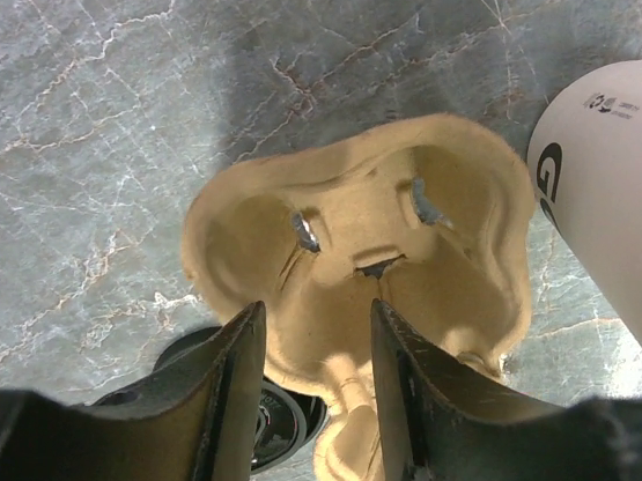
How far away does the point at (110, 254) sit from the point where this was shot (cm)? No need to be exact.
19 cm
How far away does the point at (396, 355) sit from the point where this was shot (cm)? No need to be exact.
10 cm
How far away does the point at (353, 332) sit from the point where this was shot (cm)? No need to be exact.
18 cm
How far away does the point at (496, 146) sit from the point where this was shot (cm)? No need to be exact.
12 cm
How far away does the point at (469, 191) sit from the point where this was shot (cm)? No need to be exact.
15 cm
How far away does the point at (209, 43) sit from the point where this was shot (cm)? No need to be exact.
15 cm
